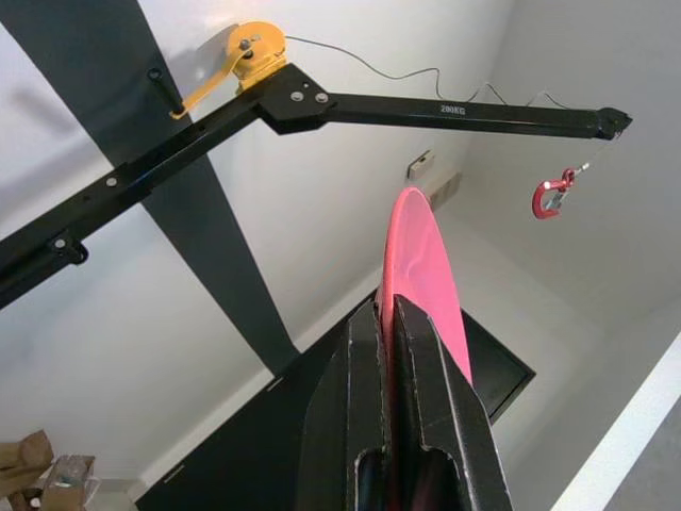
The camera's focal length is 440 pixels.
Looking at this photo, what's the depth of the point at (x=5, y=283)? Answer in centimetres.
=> Roughly 69.8 centimetres.
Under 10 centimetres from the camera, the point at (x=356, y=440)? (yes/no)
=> Yes.
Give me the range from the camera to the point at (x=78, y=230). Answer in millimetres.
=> Roughly 751 millimetres.
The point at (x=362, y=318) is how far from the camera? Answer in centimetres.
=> Roughly 9.5 centimetres.
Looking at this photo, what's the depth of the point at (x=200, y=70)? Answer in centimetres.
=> Roughly 94.0 centimetres.
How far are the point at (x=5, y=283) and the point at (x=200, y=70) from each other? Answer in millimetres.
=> Roughly 566 millimetres.
